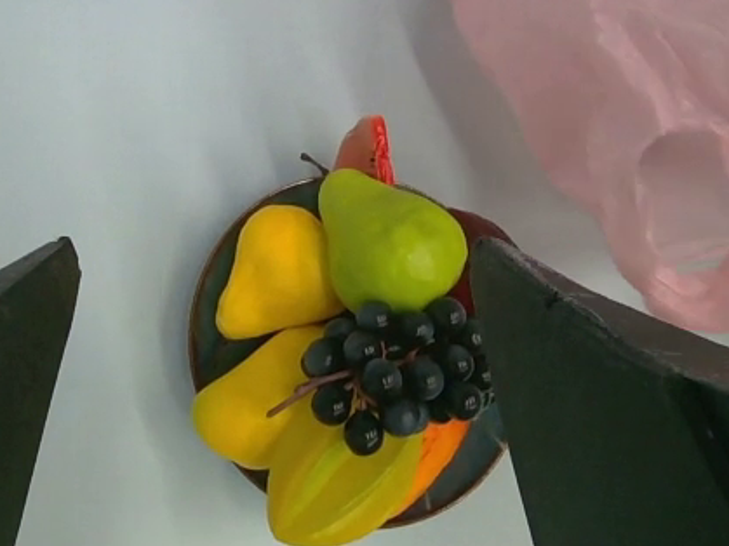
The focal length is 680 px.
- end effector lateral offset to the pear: right by 59 mm
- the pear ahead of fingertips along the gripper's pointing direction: 106 mm
